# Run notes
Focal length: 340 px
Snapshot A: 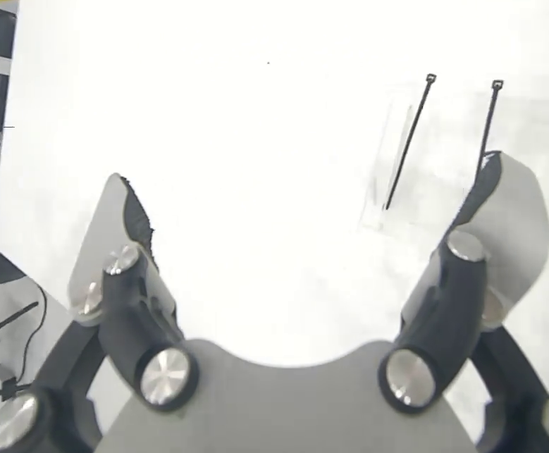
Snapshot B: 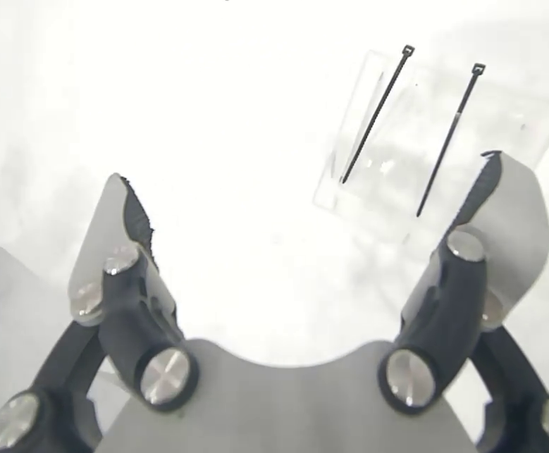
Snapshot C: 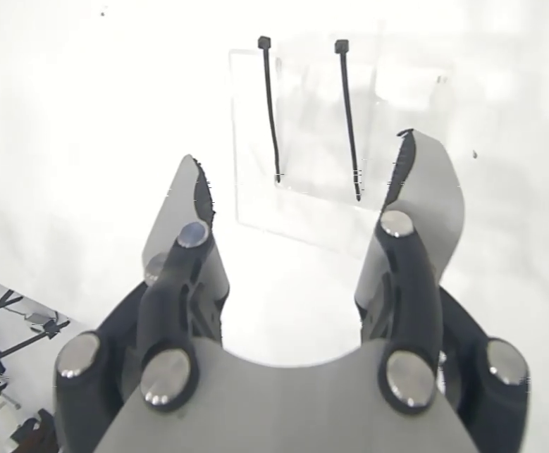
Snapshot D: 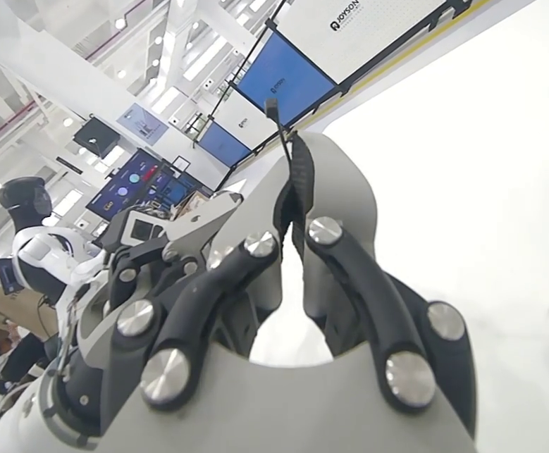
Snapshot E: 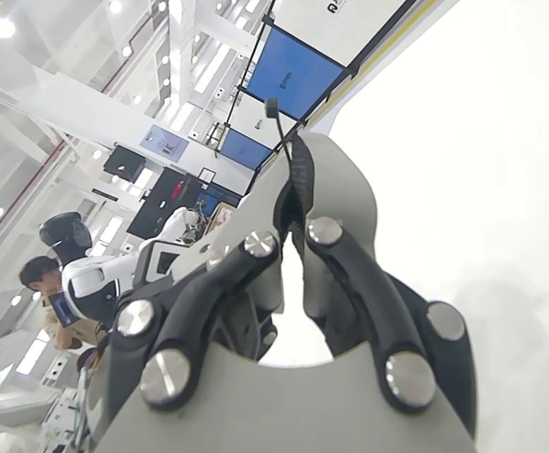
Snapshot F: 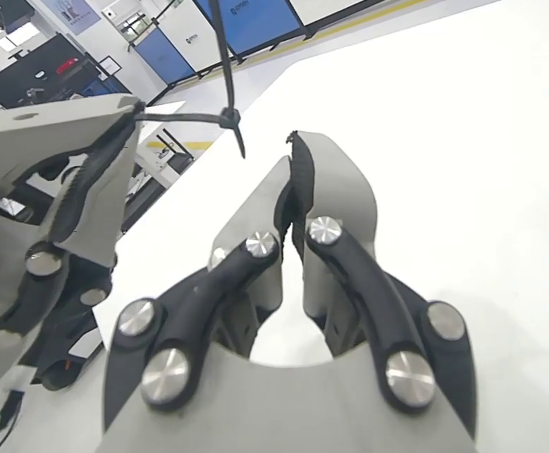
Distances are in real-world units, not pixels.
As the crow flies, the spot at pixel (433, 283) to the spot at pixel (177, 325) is 17.9 centimeters.
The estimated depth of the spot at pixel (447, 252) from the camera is 21.0 centimeters.
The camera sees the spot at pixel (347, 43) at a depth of 208.4 centimeters.
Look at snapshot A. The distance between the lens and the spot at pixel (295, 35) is 24.0 centimeters.
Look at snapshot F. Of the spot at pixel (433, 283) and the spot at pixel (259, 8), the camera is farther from the spot at pixel (259, 8).
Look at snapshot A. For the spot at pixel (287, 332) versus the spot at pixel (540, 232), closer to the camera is the spot at pixel (540, 232).
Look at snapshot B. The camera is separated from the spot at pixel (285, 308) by 27.1 centimeters.
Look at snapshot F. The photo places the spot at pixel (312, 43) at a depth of 252.1 centimeters.
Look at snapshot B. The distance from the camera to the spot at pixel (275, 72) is 21.2 centimeters.
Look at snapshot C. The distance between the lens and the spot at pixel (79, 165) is 29.4 centimeters.
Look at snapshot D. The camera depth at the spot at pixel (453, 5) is 185.0 centimeters.
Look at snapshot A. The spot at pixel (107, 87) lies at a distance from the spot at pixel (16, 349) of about 265.9 centimeters.
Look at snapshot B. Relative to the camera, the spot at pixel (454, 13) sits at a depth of 15.2 centimeters.
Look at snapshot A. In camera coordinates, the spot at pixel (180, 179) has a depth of 34.2 centimeters.
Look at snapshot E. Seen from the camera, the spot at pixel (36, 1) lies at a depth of 462.2 centimeters.
